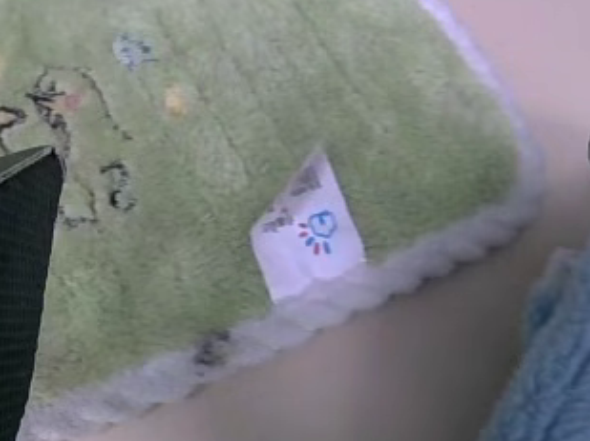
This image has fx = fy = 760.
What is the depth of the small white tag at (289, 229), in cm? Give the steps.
Real span ≈ 2.3 cm
Opposite edges: (252, 245), (345, 207)
Apparent span = √((345 - 252)² + (245 - 207)²) = 100 px
Distance = focal length × real span / apparent span = 760 × 2.3 / 100 = 17.5 cm
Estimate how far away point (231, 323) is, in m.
0.155
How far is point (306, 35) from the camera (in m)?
0.204
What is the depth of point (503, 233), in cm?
17.3
